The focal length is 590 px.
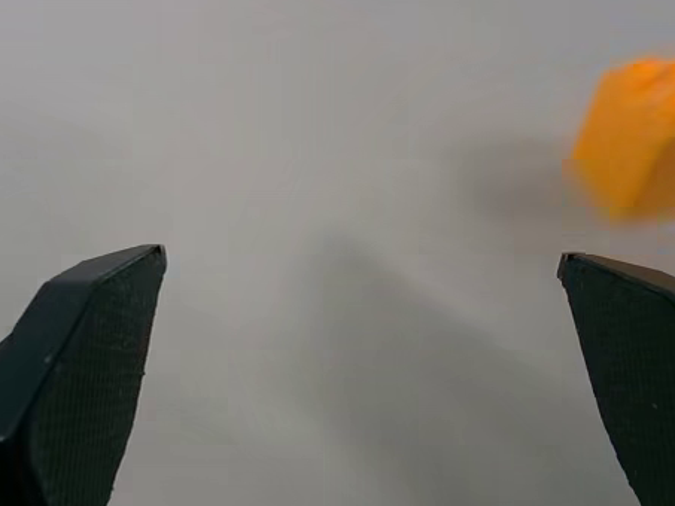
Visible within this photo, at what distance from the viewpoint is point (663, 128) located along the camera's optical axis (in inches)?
6.29

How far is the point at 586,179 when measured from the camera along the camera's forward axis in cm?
18.8

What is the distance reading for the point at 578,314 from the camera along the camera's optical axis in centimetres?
9.9

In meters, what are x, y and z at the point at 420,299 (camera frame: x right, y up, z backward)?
(0.021, -0.012, -0.148)

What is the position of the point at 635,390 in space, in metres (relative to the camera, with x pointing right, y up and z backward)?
(0.040, -0.019, -0.080)

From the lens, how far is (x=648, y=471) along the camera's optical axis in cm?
7.6

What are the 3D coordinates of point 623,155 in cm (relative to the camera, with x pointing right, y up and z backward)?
(8.4, 2.9, -17.2)

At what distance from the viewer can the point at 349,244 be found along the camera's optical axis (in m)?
0.162

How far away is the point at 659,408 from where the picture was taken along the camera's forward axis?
7.5 centimetres

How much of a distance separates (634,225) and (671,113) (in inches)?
1.36

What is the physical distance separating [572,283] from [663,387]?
30mm

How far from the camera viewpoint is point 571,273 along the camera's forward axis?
4.01 inches

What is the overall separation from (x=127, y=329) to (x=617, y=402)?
0.231 ft

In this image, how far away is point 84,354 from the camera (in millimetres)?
68

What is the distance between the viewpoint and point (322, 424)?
118mm

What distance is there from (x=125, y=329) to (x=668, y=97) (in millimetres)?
158
